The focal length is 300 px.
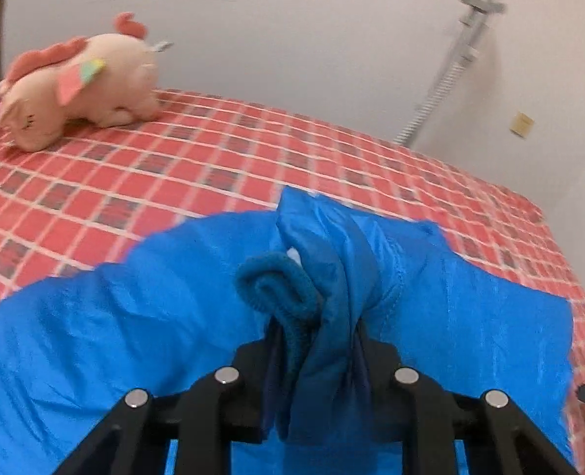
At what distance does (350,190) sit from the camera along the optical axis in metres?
0.425

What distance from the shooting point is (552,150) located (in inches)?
35.03

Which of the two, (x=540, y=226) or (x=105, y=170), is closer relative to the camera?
(x=105, y=170)

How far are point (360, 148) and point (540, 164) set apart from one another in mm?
1034

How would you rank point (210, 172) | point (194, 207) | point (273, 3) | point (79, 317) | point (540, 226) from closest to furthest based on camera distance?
point (79, 317), point (194, 207), point (210, 172), point (540, 226), point (273, 3)

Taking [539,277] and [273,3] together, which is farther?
[273,3]

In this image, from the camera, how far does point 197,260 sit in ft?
0.761

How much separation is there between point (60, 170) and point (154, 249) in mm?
232

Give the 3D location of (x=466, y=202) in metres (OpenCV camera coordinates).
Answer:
(0.341, -0.071, 0.520)

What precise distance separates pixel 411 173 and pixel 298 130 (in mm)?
230

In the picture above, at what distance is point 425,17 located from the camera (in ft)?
2.204

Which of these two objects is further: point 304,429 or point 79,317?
point 79,317

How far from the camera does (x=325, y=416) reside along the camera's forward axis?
0.091m

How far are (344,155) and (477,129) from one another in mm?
765

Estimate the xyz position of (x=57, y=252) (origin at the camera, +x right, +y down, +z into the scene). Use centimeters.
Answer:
(-22.7, 1.2, 22.4)

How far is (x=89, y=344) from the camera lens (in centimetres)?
15.2

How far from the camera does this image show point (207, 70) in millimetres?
858

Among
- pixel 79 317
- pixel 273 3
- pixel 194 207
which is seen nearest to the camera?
pixel 79 317

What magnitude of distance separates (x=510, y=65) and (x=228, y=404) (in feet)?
3.946

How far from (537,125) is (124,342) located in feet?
4.511

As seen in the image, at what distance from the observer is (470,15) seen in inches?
21.03

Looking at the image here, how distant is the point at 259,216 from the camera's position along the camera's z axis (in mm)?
297

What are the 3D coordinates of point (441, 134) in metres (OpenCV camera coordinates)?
(0.535, -0.383, 0.957)
